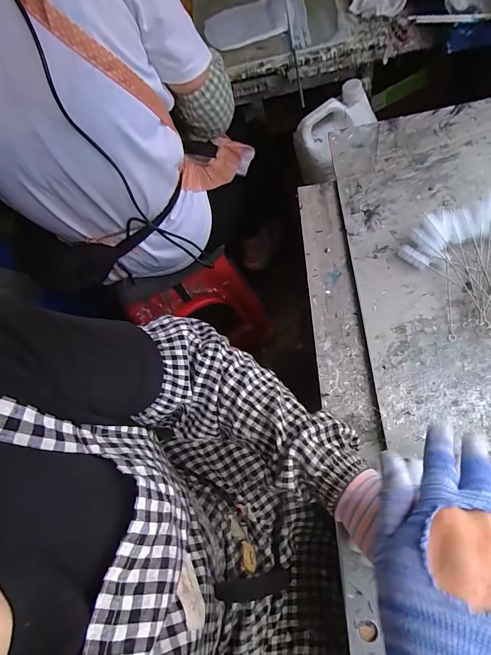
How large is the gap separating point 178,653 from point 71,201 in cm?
62.5

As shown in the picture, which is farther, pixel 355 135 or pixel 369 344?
pixel 355 135

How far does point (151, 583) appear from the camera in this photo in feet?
0.745

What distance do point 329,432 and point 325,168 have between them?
68.2cm

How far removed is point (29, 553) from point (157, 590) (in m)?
0.090

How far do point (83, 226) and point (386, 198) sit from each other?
524mm

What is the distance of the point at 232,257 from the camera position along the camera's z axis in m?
1.193

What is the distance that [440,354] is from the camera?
0.412m

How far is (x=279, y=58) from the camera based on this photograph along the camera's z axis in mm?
709

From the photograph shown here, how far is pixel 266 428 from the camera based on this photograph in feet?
1.017

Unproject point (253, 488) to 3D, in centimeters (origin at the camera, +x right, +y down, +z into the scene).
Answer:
(1.6, 24.1, 45.9)

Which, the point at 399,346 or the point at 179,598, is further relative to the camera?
the point at 399,346

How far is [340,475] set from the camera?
262 millimetres

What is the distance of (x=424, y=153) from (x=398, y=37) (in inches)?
11.82

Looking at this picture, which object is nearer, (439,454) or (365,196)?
(439,454)

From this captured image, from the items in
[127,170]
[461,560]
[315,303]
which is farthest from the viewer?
[127,170]

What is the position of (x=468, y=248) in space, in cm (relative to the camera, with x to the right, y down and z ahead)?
(32.3, -11.0, 44.9)

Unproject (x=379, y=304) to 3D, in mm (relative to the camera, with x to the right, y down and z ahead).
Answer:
(201, -29, 468)

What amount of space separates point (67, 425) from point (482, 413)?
442 millimetres

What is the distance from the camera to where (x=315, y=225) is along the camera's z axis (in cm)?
56.5

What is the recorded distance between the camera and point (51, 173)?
567mm

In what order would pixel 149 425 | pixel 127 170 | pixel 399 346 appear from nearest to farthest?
pixel 149 425 < pixel 399 346 < pixel 127 170

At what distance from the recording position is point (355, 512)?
244 mm
